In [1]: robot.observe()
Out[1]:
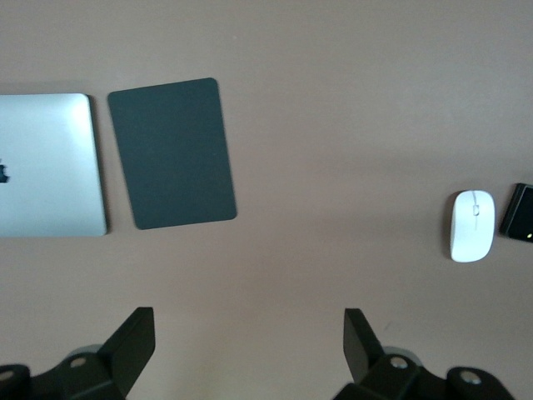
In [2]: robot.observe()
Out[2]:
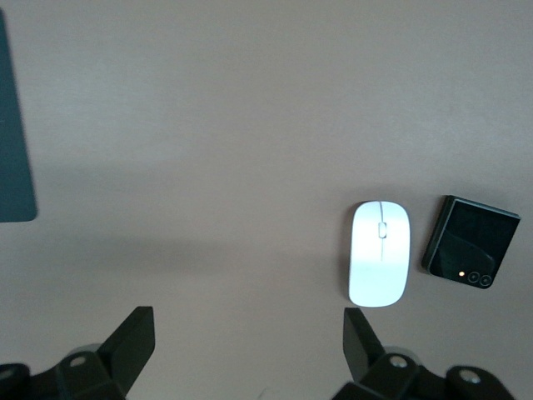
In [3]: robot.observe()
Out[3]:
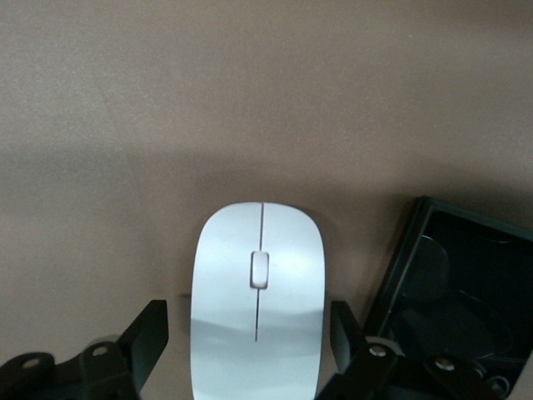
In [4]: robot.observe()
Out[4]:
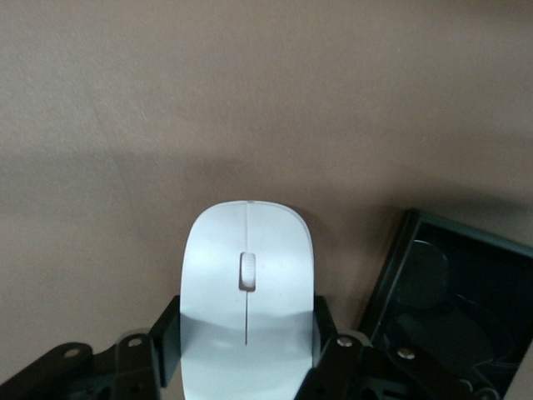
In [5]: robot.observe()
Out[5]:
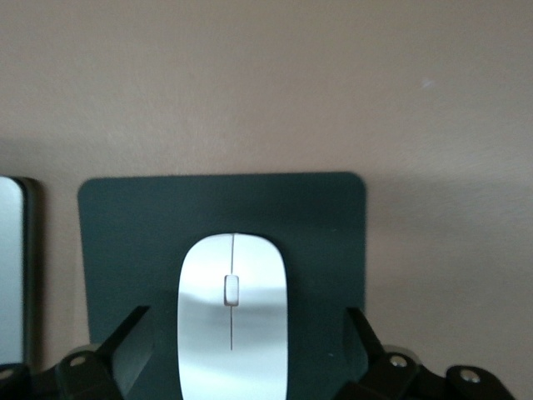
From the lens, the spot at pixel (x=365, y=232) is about 18.3 centimeters away.
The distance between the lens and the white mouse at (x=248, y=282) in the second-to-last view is 13.0 centimeters.
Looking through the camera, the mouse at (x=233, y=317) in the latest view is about 16.6 centimeters away.
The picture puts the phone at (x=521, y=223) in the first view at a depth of 48.1 centimeters.
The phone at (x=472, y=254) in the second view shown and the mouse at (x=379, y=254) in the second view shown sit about 10.1 centimeters from each other.
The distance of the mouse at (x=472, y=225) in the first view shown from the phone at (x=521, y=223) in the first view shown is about 8.0 centimeters.
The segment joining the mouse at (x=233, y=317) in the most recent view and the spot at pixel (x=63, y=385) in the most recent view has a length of 8.4 centimeters.
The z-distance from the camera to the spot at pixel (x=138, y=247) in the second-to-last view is 15.3 centimeters.
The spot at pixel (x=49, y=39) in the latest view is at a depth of 17.5 centimeters.
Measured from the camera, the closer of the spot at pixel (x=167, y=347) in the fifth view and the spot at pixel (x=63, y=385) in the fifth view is the spot at pixel (x=63, y=385) in the fifth view.
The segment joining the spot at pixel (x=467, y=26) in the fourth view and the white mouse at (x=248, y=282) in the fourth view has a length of 14.6 centimeters.
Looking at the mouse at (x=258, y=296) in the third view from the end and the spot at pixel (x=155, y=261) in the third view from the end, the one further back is the spot at pixel (x=155, y=261) in the third view from the end.
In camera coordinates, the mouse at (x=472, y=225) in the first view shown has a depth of 47.1 centimeters.
